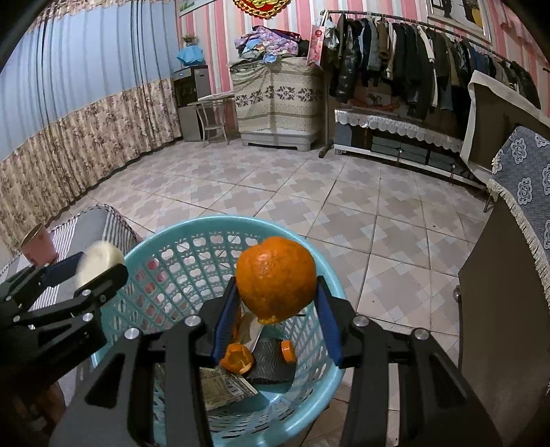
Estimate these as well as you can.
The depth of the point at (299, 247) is 111 mm.
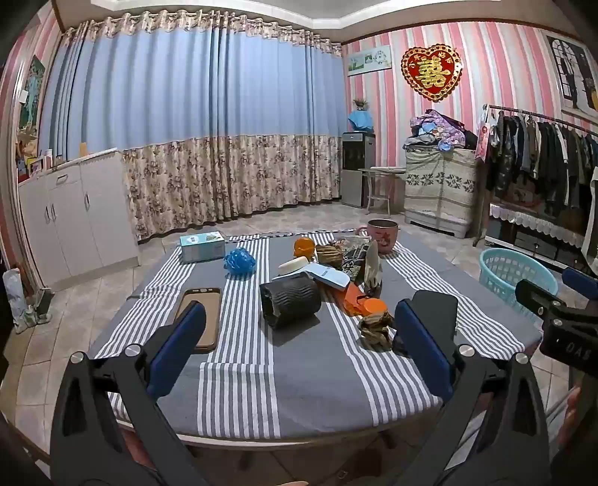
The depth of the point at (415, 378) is 203 mm.
